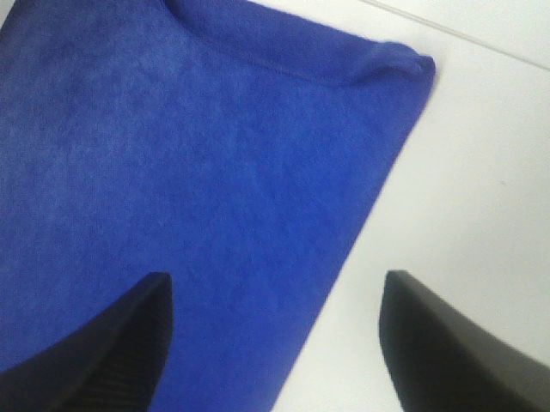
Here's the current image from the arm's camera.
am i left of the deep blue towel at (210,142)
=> nope
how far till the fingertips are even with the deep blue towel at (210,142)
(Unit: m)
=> 0.214 m from the fingertips.
